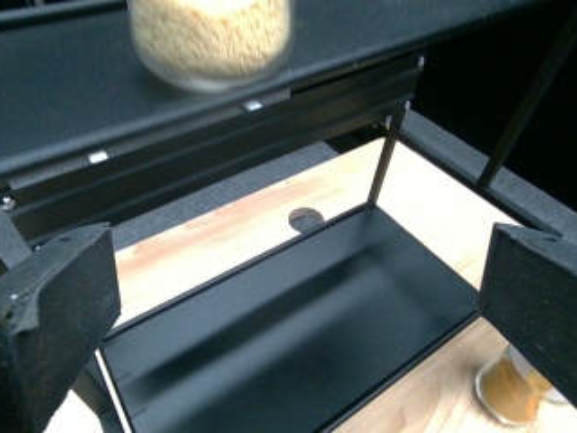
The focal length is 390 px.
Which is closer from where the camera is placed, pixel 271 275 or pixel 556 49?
pixel 556 49

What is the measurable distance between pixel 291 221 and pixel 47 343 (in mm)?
467

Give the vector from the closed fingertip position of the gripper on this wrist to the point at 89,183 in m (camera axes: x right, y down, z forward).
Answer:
(-0.127, -0.029, 0.125)

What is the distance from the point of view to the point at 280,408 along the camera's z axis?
35.1 centimetres

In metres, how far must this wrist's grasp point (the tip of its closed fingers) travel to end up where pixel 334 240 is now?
0.388

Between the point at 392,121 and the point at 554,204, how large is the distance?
1.118m

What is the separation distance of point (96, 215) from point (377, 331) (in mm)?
298

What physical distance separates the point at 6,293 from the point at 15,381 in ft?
0.047

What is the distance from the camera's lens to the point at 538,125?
1.236m

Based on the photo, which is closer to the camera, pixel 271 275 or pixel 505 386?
pixel 505 386

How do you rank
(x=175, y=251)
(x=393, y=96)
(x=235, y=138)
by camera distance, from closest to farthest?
(x=235, y=138) → (x=393, y=96) → (x=175, y=251)

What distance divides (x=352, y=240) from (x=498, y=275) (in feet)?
1.340

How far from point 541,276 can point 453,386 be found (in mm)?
372

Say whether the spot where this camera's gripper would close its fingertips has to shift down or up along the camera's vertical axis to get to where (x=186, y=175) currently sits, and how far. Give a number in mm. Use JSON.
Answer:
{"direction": "up", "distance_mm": 38}

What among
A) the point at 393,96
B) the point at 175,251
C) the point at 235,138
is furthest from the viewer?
the point at 175,251

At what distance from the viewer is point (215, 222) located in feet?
1.686

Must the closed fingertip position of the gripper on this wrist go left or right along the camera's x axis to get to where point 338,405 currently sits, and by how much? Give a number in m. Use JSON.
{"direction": "right", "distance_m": 0.044}

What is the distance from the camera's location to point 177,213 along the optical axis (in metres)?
1.395

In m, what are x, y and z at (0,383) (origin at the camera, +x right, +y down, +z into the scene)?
(-0.045, 0.026, 0.058)

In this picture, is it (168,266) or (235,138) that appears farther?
(168,266)

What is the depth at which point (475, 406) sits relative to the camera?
15.23 inches

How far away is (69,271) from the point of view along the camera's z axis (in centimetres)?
7.2

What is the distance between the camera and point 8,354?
0.056 meters

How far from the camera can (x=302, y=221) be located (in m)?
0.531

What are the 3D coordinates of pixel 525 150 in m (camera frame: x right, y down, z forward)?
(0.749, -0.209, 1.297)

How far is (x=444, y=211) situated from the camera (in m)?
0.554

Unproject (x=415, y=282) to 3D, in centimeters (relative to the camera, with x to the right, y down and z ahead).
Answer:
(14.5, 7.6, 46.4)
